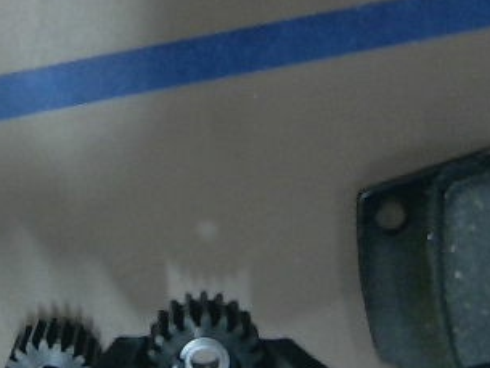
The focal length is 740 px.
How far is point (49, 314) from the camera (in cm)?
17.2
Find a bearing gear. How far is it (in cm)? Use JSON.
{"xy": [208, 355], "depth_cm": 14.2}
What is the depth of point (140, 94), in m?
0.161
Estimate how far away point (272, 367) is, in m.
0.136
